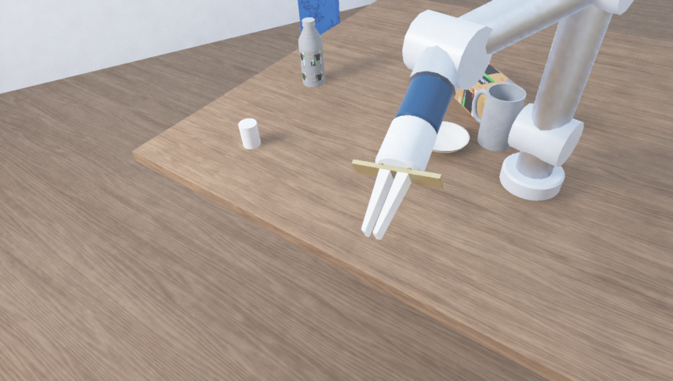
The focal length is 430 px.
> From the camera's point of view, is the bowl @ (451,138) or the bottle @ (311,55) farther away?
The bottle
> At what distance from the camera does the cylinder @ (249,133) appear?
89.8 cm
> So how far is the bottle @ (311,55) from the spot at (573,294)?
75.8 cm
> Work out whether the mug @ (498,114) or the spot at (573,294) is the more distant one.
The mug @ (498,114)
> Depth comparison between the spot at (509,39) and the spot at (551,117): which is farther?
The spot at (551,117)
> How far away from the viewer does the spot at (467,230) sit?
72.4 cm
> how far is the mug @ (498,114) from the spot at (307,59) in real life
48.1 cm
> Is the spot at (194,246) located more distant from the camera compared to the spot at (307,59)? Yes or no?
Yes
